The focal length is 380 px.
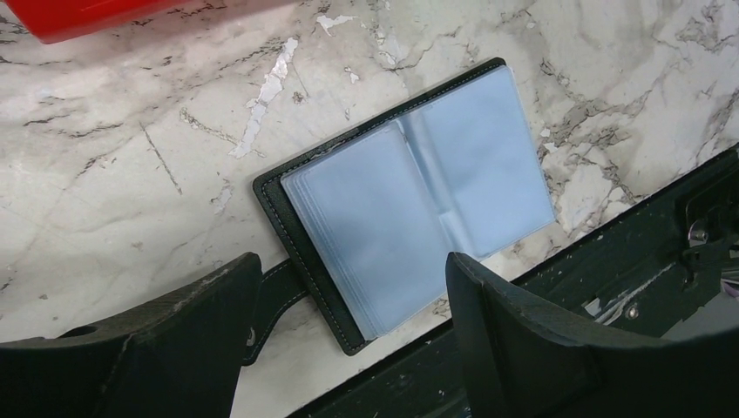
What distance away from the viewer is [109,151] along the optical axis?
0.480ft

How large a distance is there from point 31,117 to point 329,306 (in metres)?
0.140

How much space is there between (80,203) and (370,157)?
0.397 ft

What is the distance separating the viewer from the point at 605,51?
0.860 feet

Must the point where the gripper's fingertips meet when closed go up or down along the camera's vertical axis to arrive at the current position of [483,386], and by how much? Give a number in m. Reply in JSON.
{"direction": "down", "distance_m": 0.029}

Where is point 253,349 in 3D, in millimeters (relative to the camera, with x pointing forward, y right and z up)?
(179, -57, -65)

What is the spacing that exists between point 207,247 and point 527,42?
0.712ft

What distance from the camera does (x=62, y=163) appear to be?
5.52 inches

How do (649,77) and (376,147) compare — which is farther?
(649,77)

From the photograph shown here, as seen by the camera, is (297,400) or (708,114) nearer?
(297,400)

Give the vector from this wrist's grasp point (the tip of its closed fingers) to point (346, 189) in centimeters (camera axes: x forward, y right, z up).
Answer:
(3.2, -0.6, 3.0)

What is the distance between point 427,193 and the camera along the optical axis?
20.1 cm

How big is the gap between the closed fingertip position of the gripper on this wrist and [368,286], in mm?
44

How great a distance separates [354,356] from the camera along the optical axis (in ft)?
0.668

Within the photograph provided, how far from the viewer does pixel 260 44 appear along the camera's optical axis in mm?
166

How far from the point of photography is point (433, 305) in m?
0.222

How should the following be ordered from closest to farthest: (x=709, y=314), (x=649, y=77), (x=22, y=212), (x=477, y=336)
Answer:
(x=477, y=336) < (x=22, y=212) < (x=649, y=77) < (x=709, y=314)

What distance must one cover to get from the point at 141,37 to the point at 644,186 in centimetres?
34.7

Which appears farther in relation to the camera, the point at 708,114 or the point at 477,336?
the point at 708,114

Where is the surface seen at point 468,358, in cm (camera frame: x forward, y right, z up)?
(11.9, 3.0, -4.6)

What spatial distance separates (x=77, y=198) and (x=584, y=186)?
293 mm

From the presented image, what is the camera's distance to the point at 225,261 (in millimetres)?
169

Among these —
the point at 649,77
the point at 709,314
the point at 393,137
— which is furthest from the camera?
the point at 709,314

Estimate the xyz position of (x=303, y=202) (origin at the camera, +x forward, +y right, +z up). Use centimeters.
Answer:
(17.3, -3.2, 0.5)

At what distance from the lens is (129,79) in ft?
0.481

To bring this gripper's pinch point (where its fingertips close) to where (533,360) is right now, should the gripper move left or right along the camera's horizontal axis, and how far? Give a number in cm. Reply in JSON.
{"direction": "right", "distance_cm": 3.9}

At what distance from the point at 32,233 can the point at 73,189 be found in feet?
0.069
